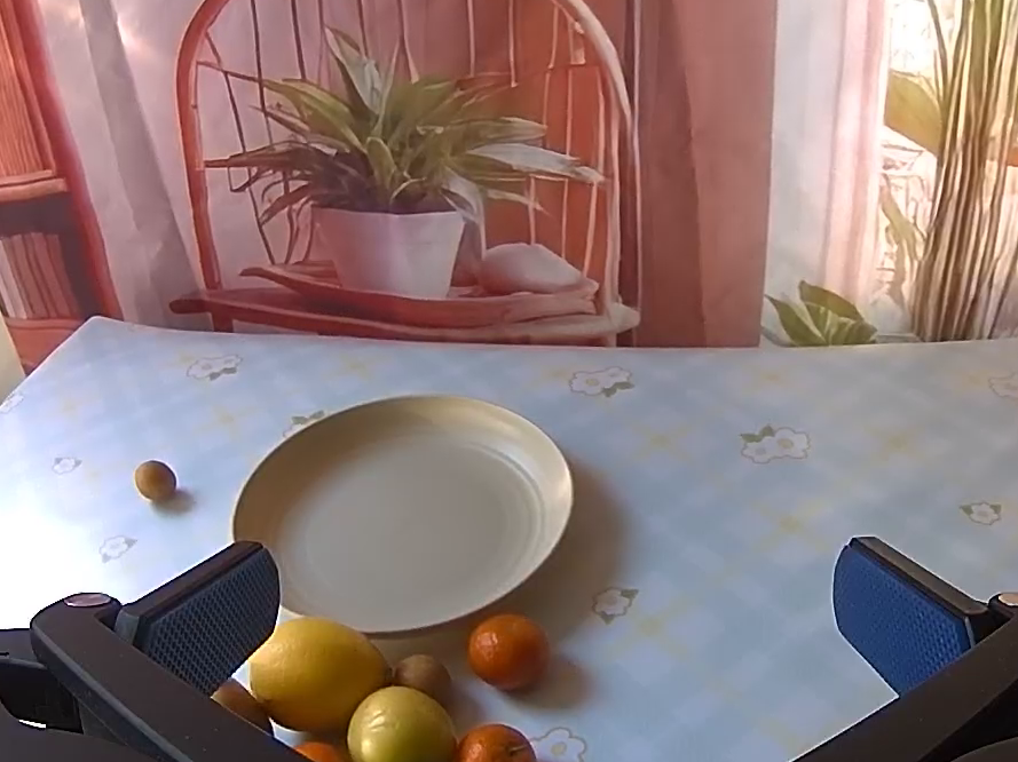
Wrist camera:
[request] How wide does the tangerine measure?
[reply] 4.0 centimetres
